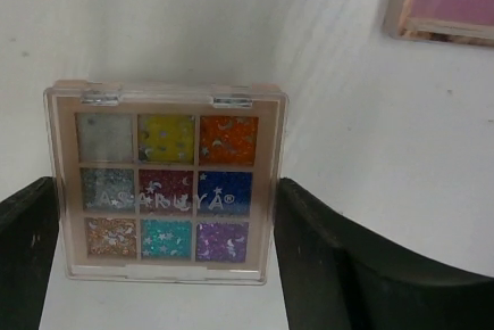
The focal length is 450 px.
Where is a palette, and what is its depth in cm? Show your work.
Position in the image: (165, 170)
Edges: (58, 179), (275, 185)
Apparent size = √((275 - 58)² + (185 - 179)²) = 217 px
Physical size ≈ 7.1 cm
Distance = focal length × physical size / apparent size = 450 × 7.1 / 217 = 14.7 cm
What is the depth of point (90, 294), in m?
0.236
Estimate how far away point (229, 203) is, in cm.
14.7
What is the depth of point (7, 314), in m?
0.103
